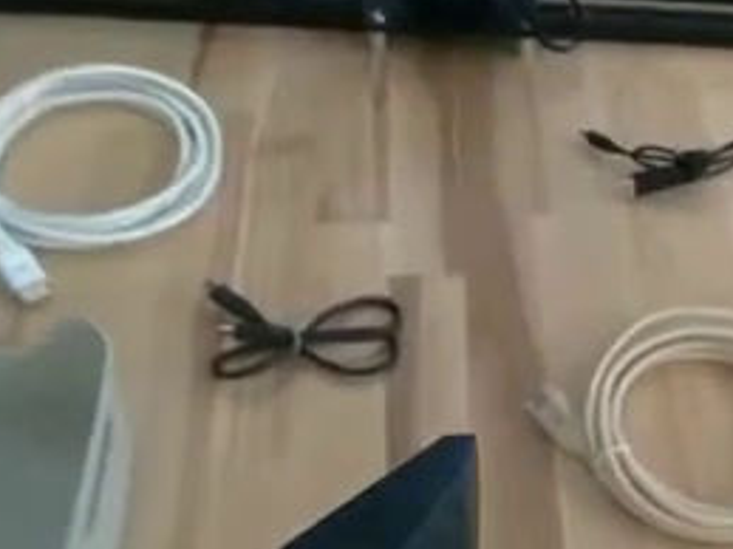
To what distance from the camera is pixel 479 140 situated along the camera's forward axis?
0.625 m

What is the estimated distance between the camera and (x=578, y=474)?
0.474 m

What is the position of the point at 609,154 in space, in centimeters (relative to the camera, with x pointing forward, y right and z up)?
(61.5, 16.6, 8.3)

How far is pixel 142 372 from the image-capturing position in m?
0.525

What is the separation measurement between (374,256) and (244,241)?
77 mm

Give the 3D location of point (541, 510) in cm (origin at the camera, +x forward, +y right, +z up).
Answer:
(46.3, 9.0, -12.2)

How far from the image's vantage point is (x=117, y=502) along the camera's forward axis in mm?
460

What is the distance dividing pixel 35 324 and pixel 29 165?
118 mm

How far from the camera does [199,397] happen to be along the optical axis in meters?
0.514

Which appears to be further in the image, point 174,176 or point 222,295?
point 174,176

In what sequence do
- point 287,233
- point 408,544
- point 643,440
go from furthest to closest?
point 287,233 → point 643,440 → point 408,544

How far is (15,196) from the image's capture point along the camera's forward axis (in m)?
0.599

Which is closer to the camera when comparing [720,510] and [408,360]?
[720,510]

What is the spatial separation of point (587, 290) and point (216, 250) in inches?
8.68

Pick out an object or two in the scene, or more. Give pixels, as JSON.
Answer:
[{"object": "cream cable coil", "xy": [706, 414]}, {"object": "small black cable", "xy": [307, 332]}]

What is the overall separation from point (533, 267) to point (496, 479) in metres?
0.143

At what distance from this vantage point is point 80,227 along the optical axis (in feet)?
1.871

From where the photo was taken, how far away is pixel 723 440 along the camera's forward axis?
1.574 feet
